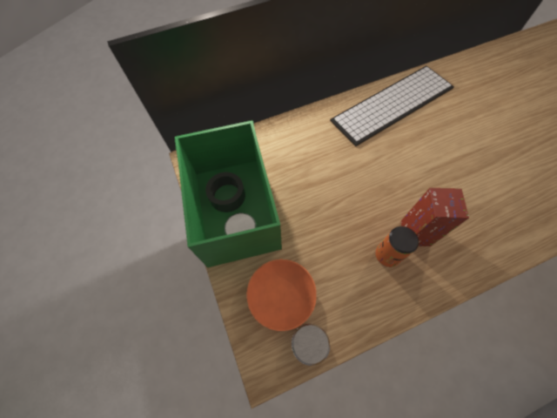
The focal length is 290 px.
Give me the range from the camera to the keyboard at x=390, y=105.
Answer:
About 967 millimeters.
ok so the spot at pixel x=373, y=77 and the can at x=311, y=344, which one is further away from the camera in this shot
Answer:
The spot at pixel x=373, y=77.
If I'm looking through this camera, how far away is the box at x=436, y=214?
Answer:
About 611 millimeters.
What is the distance between the camera and the spot at pixel x=507, y=357?
Answer:
About 1413 millimeters.
Checking: how far is the spot at pixel x=193, y=181 from my camera right now?
Answer:
About 816 millimeters.
Looking at this photo, is the spot at pixel x=418, y=60 farther from the camera than the spot at pixel x=456, y=201?
Answer:
Yep.
Estimate depth: the spot at pixel x=423, y=73.
Answer:
About 1030 millimeters.
